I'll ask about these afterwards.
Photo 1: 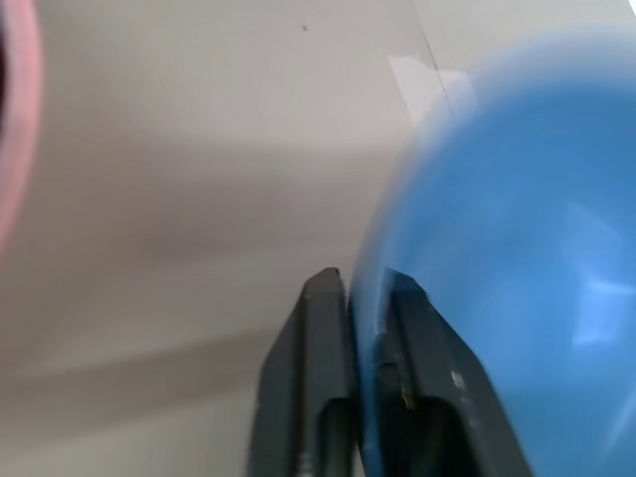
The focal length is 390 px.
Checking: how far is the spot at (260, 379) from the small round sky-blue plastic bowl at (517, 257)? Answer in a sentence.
The spot at (260, 379) and the small round sky-blue plastic bowl at (517, 257) sit about 99 millimeters from each other.
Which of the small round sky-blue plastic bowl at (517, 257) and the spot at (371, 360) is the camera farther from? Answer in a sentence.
Looking at the small round sky-blue plastic bowl at (517, 257) and the spot at (371, 360), the one further back is the small round sky-blue plastic bowl at (517, 257).
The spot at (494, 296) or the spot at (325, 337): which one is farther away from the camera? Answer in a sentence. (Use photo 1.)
From the camera's viewpoint, the farther of the spot at (494, 296) and the spot at (325, 337) is the spot at (494, 296).
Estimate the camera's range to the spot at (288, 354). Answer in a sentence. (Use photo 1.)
Relative to the camera, the spot at (288, 354) sits at a depth of 66 millimeters.
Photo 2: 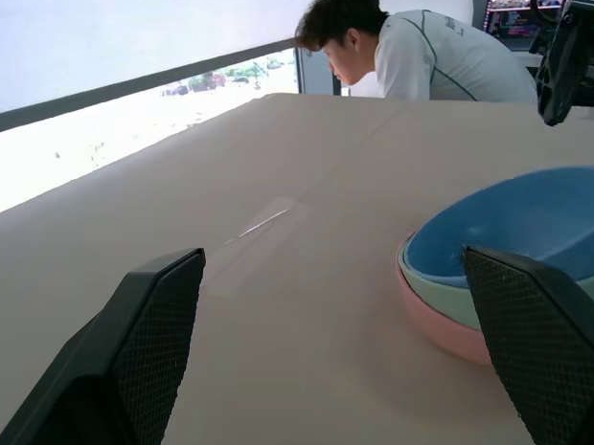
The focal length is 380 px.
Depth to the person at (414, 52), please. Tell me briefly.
The depth at the person at (414, 52) is 926 millimeters.
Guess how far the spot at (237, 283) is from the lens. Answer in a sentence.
From where the picture was taken, the spot at (237, 283) is about 348 millimeters away.
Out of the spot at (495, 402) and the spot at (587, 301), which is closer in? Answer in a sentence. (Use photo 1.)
Looking at the spot at (495, 402) and the spot at (587, 301), what sits nearer the lens is the spot at (495, 402).
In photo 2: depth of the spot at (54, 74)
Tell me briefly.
The spot at (54, 74) sits 718 millimeters from the camera.
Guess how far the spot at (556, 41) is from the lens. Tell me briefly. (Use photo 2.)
The spot at (556, 41) is at a depth of 220 millimeters.
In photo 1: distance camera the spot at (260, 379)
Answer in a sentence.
The estimated depth of the spot at (260, 379) from the camera is 64 millimeters.
